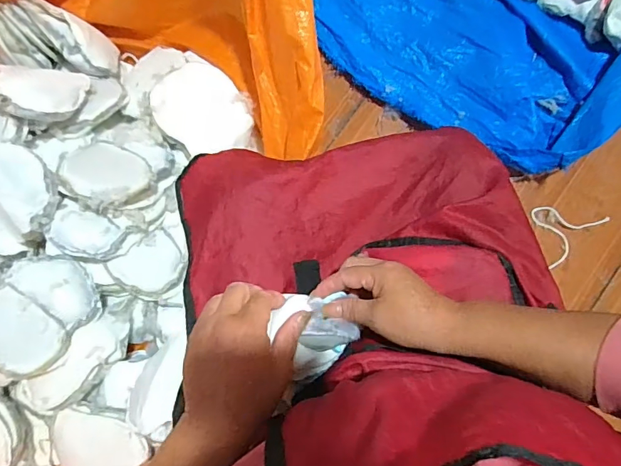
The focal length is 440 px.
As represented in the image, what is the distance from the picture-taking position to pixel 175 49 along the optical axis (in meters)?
0.838

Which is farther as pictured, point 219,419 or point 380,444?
point 219,419

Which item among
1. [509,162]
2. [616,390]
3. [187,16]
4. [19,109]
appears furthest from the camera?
[187,16]

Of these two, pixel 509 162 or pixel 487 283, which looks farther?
pixel 509 162

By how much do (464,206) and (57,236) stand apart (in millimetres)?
590

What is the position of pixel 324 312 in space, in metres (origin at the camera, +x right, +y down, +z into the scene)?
(0.015, 0.076, 0.415)

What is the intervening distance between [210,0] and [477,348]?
2.410 feet

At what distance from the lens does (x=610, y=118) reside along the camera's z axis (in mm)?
706

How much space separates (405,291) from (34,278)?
59.7cm

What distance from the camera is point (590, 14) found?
79.0cm

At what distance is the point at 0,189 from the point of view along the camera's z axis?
67.7cm

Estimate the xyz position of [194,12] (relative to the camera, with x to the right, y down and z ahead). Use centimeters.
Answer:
(-20.8, -40.2, 82.8)

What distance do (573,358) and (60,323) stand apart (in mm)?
702

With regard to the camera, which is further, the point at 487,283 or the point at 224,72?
the point at 224,72

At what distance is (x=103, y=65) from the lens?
83.2 centimetres

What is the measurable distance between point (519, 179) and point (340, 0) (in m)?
0.511

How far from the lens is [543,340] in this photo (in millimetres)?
329

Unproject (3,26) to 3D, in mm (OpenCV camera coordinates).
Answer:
(-515, -349, 793)

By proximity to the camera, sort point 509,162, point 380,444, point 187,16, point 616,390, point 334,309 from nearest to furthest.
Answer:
point 380,444, point 616,390, point 334,309, point 509,162, point 187,16

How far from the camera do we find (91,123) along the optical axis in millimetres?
782

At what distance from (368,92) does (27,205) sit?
610 millimetres

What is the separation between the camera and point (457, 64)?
849 mm

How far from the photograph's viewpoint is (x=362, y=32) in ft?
2.904
